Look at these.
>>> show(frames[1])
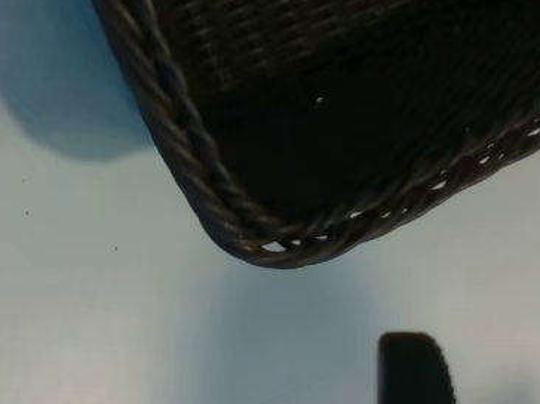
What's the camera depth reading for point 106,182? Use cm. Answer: 23.9 centimeters
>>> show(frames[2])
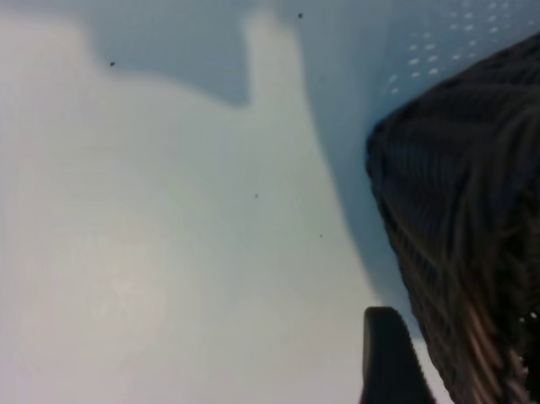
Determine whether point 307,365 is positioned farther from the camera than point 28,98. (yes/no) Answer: yes
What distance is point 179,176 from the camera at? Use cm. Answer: 16.0 centimeters
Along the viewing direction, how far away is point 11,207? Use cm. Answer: 15.3 centimeters
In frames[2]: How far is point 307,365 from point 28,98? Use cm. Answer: 15.6 centimeters
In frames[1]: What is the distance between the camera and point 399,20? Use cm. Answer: 26.0 centimeters
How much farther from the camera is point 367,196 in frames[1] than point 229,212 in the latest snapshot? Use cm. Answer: 2.6 centimeters
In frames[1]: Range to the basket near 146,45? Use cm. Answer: 17.6 centimeters
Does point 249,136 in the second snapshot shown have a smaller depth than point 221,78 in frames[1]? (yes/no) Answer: yes
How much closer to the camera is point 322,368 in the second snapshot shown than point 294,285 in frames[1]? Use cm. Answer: 6.9 centimeters
